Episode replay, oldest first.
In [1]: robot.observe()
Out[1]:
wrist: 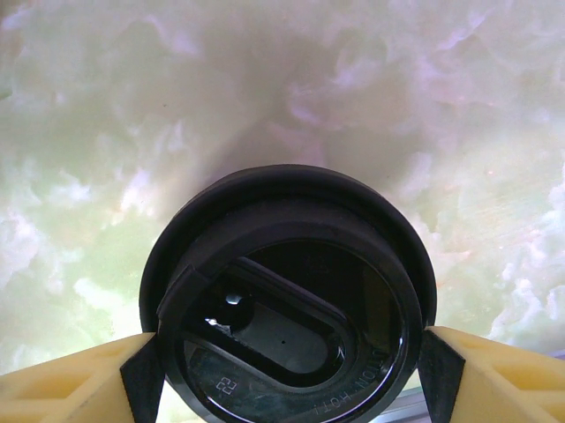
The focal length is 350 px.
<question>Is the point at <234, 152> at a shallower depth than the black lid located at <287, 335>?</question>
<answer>No</answer>
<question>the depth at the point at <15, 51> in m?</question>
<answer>Roughly 0.155 metres.</answer>
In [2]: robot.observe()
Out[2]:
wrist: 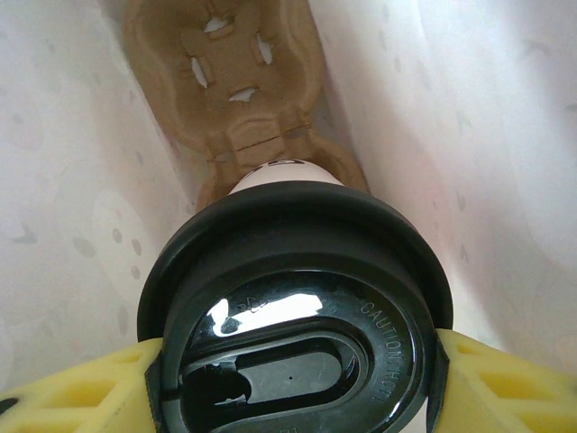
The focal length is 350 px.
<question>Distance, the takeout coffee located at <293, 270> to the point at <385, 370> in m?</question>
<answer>Estimated: 0.036 metres.</answer>
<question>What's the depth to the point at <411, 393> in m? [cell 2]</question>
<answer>0.086 metres from the camera.</answer>
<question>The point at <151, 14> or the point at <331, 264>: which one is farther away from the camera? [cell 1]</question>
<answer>It would be the point at <151, 14>.</answer>
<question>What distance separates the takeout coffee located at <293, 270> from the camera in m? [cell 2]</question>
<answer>0.074 metres.</answer>
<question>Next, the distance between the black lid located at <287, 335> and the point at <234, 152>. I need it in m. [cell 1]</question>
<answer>It's about 0.102 metres.</answer>
